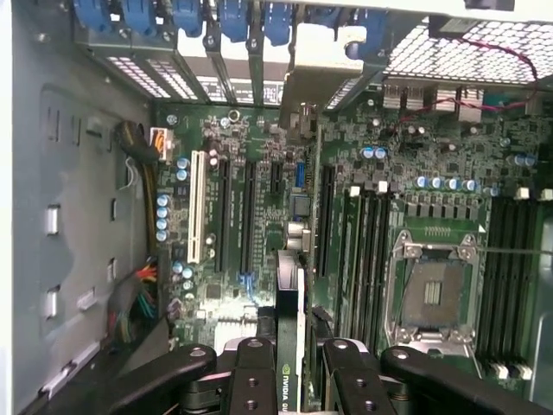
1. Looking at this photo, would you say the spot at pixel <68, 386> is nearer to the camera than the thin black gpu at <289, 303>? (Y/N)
N
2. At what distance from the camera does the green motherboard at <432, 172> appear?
27.7 cm
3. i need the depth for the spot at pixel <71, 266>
16.9 cm
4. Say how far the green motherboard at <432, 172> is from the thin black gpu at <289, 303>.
20.3 cm
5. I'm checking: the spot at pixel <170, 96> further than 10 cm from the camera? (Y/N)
Y
